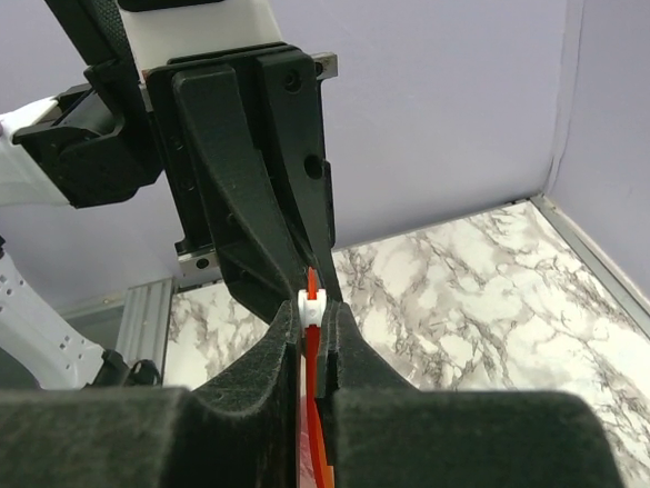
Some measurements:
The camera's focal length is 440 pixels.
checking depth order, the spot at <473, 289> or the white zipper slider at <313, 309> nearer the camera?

white zipper slider at <313, 309>

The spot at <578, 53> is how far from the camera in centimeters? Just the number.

65.6

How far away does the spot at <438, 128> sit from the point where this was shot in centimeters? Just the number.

72.8

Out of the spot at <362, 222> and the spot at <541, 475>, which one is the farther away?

spot at <362, 222>

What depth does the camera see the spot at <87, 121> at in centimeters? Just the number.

26.3

